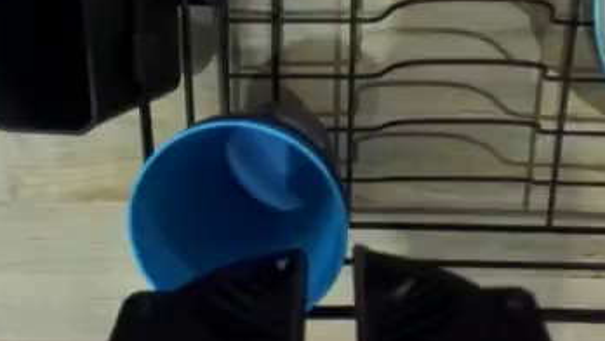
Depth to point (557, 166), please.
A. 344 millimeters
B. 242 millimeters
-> A
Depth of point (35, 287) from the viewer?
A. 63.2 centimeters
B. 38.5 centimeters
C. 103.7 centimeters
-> B
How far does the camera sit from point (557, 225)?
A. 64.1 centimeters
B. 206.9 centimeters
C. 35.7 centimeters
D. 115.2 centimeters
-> C
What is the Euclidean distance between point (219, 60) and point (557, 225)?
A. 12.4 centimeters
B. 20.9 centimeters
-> B
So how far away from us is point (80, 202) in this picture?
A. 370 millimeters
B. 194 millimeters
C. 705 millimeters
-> A
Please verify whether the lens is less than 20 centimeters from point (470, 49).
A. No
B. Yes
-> A
